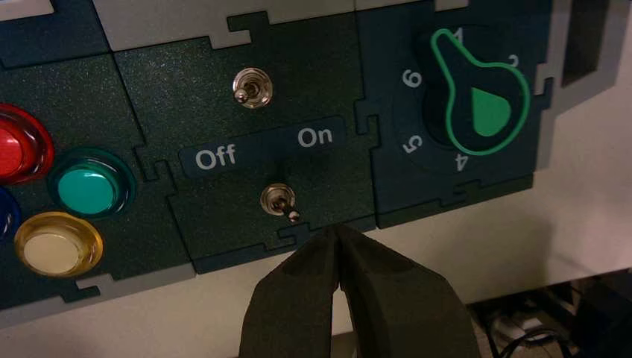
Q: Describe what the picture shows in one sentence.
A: A dark gripper points up at a dark panel of interlocking pieces that holds coloured round buttons, two metal toggle switches and a green-outlined rotary knob surrounded by numbers.
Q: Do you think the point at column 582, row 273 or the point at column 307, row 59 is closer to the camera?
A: the point at column 307, row 59
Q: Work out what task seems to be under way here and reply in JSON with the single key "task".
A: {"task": "operating the controls on a panel"}
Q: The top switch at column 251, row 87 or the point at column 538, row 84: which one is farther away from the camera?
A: the point at column 538, row 84
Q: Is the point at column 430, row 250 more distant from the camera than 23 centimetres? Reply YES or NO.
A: YES
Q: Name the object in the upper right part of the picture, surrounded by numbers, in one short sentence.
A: It is a rotary knob with a green outline.
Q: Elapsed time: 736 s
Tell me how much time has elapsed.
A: 736 seconds
